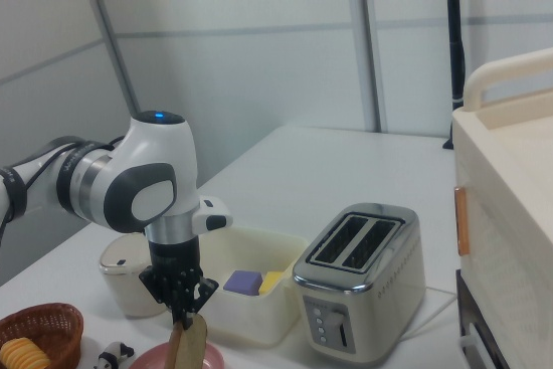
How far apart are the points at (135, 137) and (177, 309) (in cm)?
32.1
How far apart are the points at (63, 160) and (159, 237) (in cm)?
16.8
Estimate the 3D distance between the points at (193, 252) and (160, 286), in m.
0.12
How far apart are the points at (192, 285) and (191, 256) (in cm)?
5.3
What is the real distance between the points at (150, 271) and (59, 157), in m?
0.25
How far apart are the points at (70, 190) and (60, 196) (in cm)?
2.6
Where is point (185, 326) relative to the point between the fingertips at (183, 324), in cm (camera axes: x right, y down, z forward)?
0.5, 0.1, -1.6
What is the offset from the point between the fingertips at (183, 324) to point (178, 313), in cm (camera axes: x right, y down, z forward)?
-0.7, -1.9, -1.0
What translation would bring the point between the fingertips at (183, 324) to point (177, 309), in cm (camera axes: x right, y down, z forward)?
-0.8, -2.7, -1.7
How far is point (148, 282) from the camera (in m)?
0.97
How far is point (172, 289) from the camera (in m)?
0.96
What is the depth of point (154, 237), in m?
0.87
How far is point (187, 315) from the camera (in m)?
0.98
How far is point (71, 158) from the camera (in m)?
0.78
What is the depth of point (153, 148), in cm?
77.8
